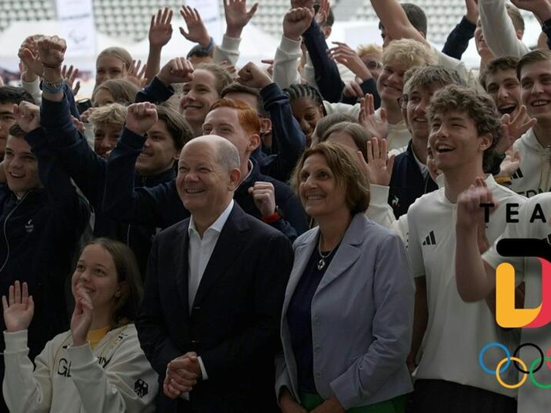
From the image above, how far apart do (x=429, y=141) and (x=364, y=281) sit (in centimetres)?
52

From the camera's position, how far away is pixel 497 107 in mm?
4569

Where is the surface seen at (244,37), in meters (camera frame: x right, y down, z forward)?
(-0.46, -2.54, 15.76)

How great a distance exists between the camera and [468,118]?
137 inches

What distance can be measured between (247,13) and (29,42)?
1.44 m

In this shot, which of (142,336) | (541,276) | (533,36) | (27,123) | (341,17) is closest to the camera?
(541,276)

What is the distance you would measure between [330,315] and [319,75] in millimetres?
2770

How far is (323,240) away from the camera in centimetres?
360

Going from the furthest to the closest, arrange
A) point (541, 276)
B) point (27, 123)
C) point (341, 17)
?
1. point (341, 17)
2. point (27, 123)
3. point (541, 276)

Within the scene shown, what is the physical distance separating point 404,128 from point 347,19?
58.9 ft

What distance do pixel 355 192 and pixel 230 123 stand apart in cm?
96

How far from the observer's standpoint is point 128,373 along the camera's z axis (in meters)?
3.96

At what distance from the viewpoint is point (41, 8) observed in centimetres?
2236

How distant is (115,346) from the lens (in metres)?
4.07

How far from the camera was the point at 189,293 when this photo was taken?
3.69 metres

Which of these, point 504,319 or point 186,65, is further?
point 186,65

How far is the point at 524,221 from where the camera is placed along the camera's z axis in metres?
3.23

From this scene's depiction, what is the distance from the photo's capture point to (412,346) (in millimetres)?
3524

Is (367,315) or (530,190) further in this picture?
(530,190)

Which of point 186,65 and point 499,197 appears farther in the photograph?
point 186,65

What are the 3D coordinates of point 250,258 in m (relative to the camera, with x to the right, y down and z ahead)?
(-0.09, 0.18, 3.66)

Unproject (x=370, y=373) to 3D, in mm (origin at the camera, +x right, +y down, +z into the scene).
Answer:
(297, 525, 3296)

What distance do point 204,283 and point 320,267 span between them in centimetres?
42
